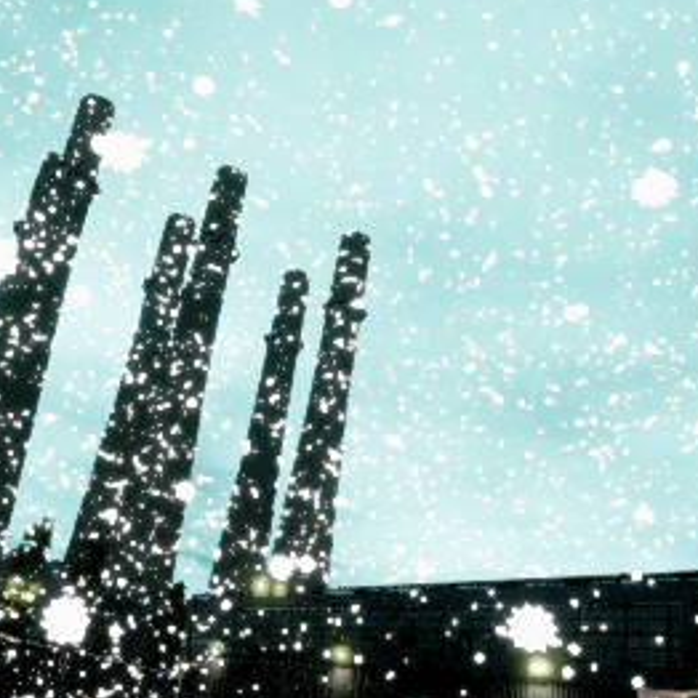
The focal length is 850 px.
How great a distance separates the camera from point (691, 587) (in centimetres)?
2121

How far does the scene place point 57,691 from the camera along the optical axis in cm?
6137

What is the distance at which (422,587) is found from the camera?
1112 inches

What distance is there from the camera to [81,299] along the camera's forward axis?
4075 mm

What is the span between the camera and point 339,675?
2999cm

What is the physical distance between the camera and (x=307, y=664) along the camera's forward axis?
104 feet

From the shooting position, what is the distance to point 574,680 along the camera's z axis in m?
22.6

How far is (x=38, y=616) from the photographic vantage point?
7427 cm

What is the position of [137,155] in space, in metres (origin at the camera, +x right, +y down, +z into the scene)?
(-0.83, -0.71, 3.22)

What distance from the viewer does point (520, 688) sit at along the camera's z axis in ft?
77.9

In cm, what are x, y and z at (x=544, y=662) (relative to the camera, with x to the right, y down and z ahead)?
(507, 860, 2336)
